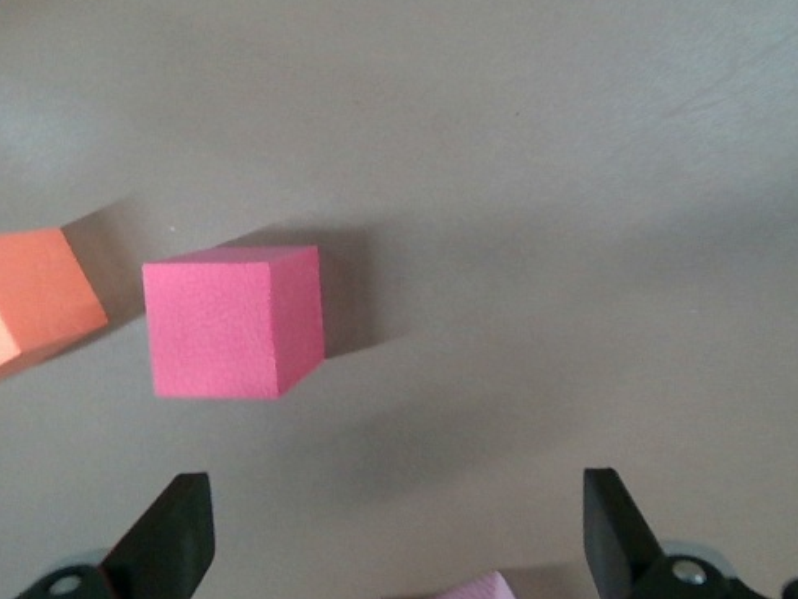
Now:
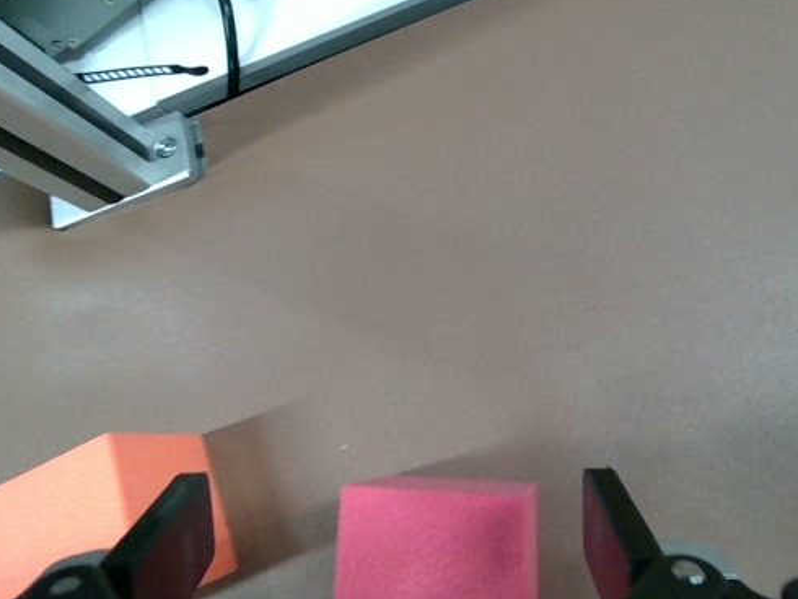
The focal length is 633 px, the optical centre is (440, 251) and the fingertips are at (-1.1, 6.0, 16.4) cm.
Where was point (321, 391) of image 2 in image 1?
[150, 186]
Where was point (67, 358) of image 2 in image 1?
out of view
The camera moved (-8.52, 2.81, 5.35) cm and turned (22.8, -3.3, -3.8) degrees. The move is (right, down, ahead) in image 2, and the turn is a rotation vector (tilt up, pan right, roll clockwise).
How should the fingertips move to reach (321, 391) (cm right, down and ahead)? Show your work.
Same point in image 1: (150, 186)
Lens distortion: small
Corrected for the turn = (150, 186) rotated by (-22.8, 3.3, 3.8) degrees = (181, 423)
Parallax in x = 181 - 321 = -140 px
Pixels from centre = 181 - 440 = -259 px
Depth = (focal length * move right - pixels from centre * move ahead) / parallax = (633 * (-8.52) - (-259) * 5.35) / (-140) = (-5393.16 - (-1385.65)) / (-140) = -4007.51 / (-140) = 28.6 cm
Right of the camera = (x - centre x) * depth / focal length = (321 - 440) * 28.6 / 633 = -5.4 cm
Down from the camera = (y - centre y) * depth / focal length = (391 - 251) * 28.6 / 633 = 6.3 cm
From the fingertips = (right, down, depth) - fingertips = (-5.4, 6.3, 28.6) - (-1.1, 6.0, 16.4) = (-4.3, 0.3, 12.2) cm
Would the fingertips close on that exact spot? no
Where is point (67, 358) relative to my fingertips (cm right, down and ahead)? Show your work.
Same point in image 1: out of view, so can't triangulate
Depth by eye: about 30.8 cm
Right of the camera: about -18.4 cm
Down from the camera: about 5.3 cm
From the fingertips = (right, down, depth) - fingertips = (-18.4, 5.3, 30.8) - (-1.1, 6.0, 16.4) = (-17.3, -0.7, 14.4) cm
Would the fingertips close on that exact spot? no
